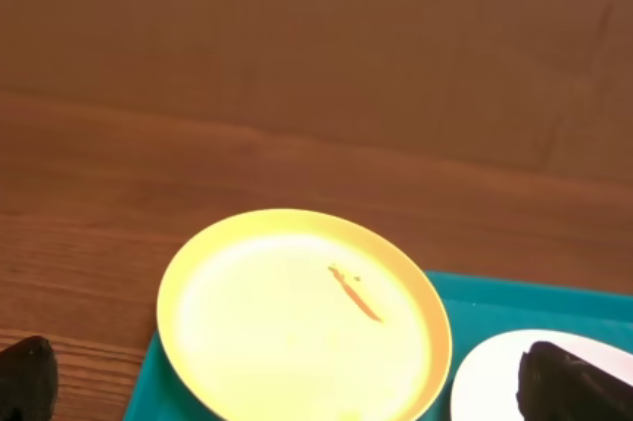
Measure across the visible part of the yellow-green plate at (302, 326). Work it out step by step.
Physical size ~ 17.9 cm
Edges: (157, 316), (450, 340)
Size in the image = sqrt((450 - 157)**2 + (340 - 316)**2) = 294 px
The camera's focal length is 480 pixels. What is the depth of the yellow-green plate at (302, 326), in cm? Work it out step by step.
Distance from the camera = focal length * physical size / size in the image = 480 * 17.9 / 294 = 29.2 cm
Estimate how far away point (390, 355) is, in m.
0.300
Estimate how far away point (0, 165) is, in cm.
45.0
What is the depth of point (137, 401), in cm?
24.1
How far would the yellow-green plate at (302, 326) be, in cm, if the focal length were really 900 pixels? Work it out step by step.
Distance from the camera = focal length * physical size / size in the image = 900 * 17.9 / 294 = 54.8 cm
